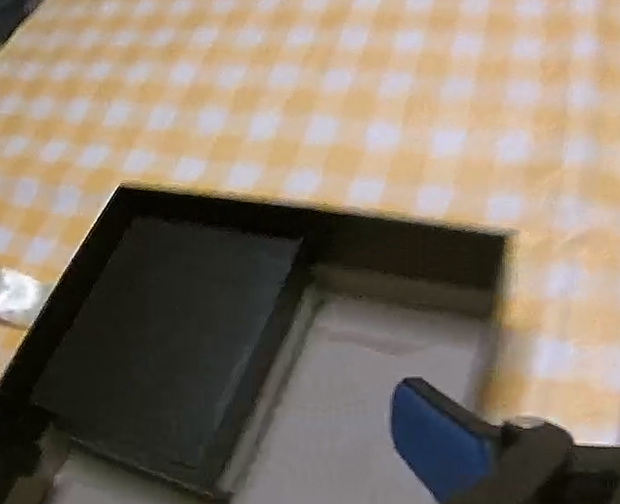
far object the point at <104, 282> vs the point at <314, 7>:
point at <314, 7>
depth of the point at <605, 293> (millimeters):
304
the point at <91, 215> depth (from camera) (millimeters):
416
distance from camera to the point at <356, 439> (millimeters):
294
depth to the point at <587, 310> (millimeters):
303
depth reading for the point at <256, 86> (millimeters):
438
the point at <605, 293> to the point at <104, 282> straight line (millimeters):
244
